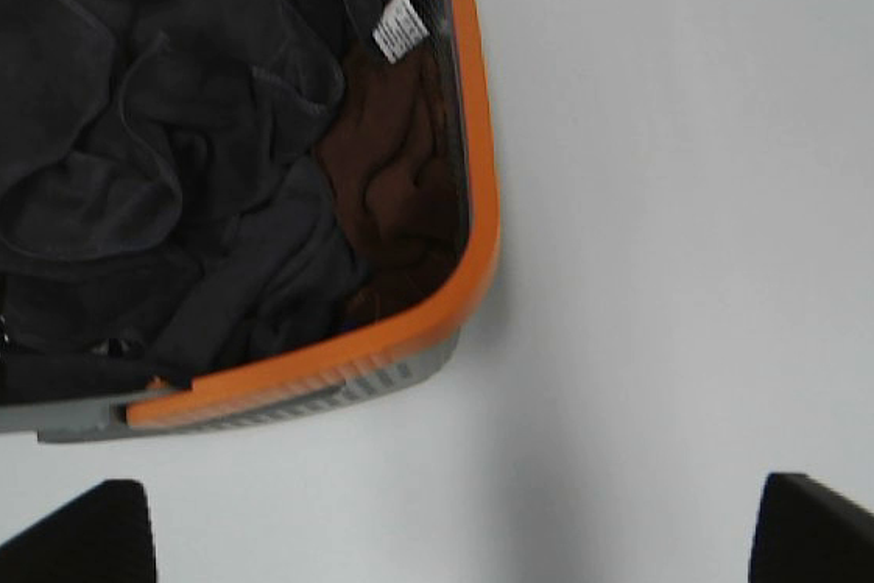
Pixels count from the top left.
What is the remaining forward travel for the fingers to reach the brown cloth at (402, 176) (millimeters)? 274 millimeters
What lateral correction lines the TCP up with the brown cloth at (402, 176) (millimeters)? left 21 millimeters
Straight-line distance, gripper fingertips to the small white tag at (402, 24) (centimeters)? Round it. 34 centimeters
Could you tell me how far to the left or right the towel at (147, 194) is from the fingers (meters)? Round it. left 0.16 meters
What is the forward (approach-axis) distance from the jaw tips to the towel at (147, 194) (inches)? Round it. 12 inches
